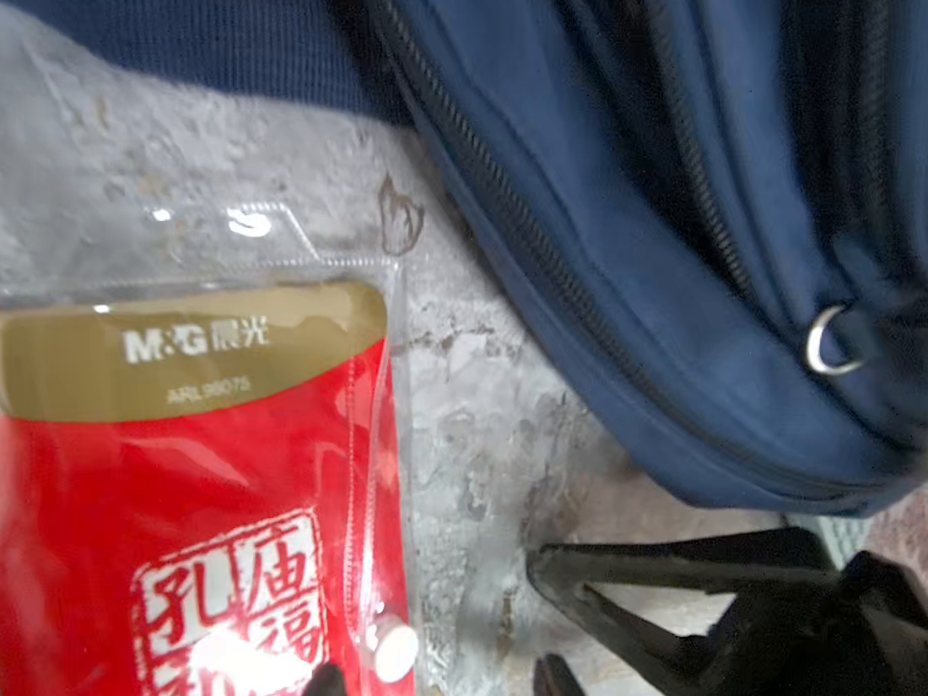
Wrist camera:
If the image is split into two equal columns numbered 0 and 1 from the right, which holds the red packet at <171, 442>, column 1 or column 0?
Column 1.
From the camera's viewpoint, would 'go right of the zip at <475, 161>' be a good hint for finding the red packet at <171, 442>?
No.
